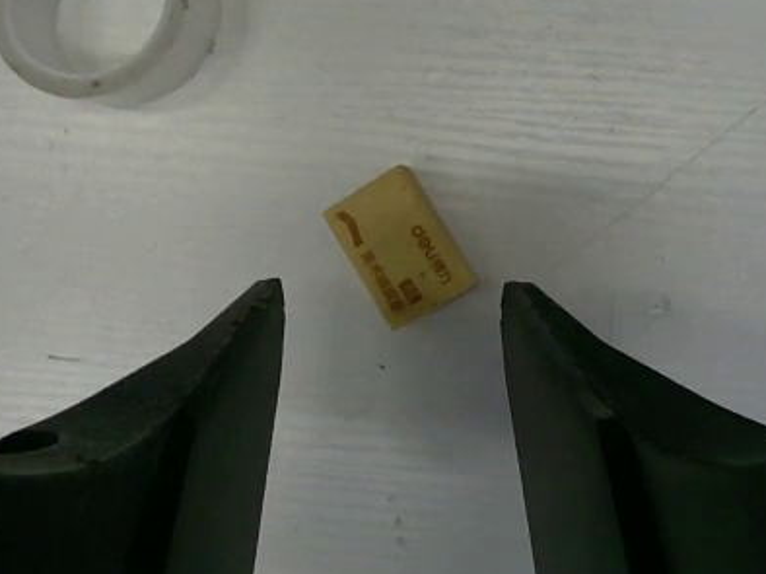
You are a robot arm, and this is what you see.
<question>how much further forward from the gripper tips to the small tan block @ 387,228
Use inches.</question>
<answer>1in.</answer>
